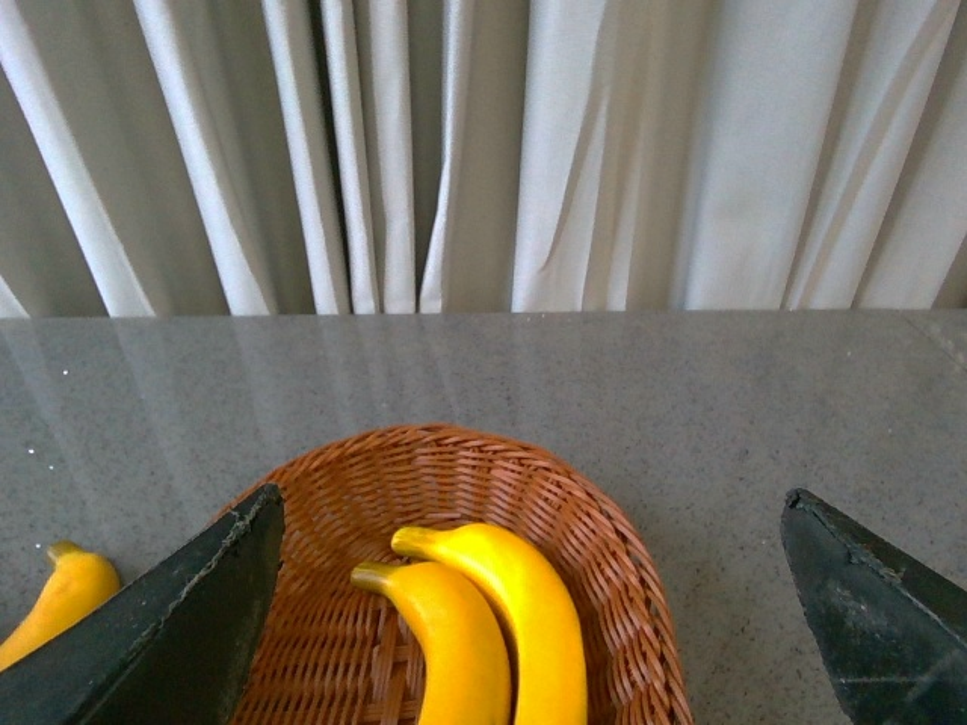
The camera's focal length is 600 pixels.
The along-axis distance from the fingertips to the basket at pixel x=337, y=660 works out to 0.119 meters.
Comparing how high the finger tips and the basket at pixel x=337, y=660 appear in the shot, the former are higher.
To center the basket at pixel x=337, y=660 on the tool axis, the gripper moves 0.085 meters to the left and 0.221 meters down.
